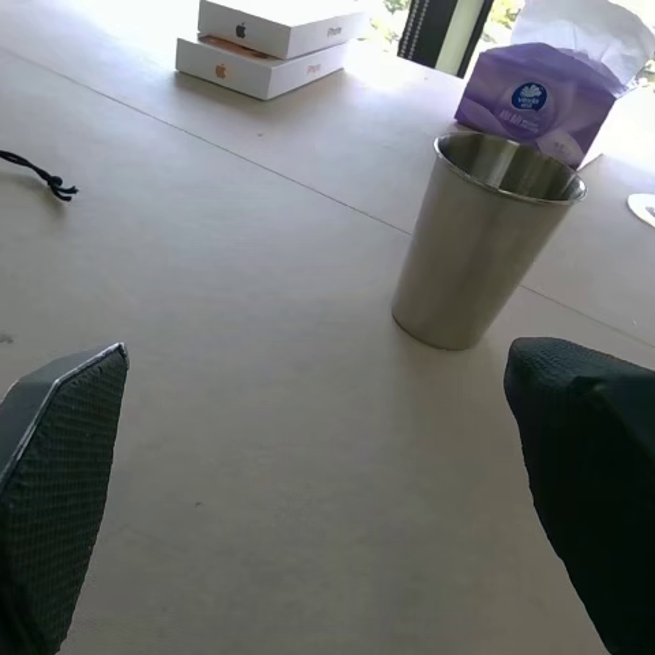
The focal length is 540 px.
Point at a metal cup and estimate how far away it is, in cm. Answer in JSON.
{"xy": [497, 198], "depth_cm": 20.0}
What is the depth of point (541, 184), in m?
0.235
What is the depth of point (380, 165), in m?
0.386
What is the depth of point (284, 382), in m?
0.206
